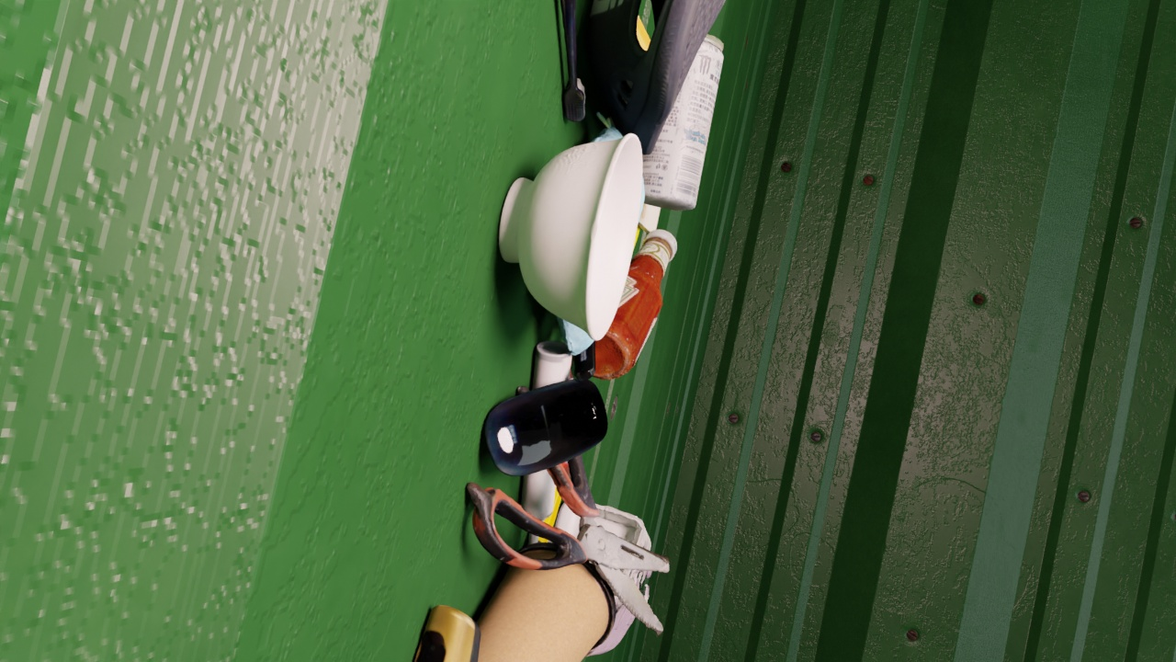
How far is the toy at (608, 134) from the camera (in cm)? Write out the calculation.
Edges: (618, 130), (575, 356)
Real size ≈ 16.5 cm
Apparent size = √((618 - 575)² + (356 - 130)²) = 230 px
Focal length ≈ 840 px
Depth = focal length × real size / apparent size = 840 × 16.5 / 230 = 60.3 cm
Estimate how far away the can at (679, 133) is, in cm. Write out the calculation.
Edges: (708, 35), (674, 210)
Real size ≈ 15.6 cm
Apparent size = √((708 - 674)² + (210 - 35)²) = 178 px
Depth = focal length × real size / apparent size = 840 × 15.6 / 178 = 73.6 cm
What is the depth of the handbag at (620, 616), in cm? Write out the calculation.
Edges: (561, 503), (604, 653)
Real size ≈ 16.1 cm
Apparent size = √((604 - 561)² + (653 - 503)²) = 156 px
Depth = focal length × real size / apparent size = 840 × 16.1 / 156 = 86.7 cm
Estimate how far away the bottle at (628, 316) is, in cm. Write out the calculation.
Edges: (670, 233), (589, 376)
Real size ≈ 15.0 cm
Apparent size = √((670 - 589)² + (376 - 233)²) = 164 px
Depth = focal length × real size / apparent size = 840 × 15.0 / 164 = 76.8 cm
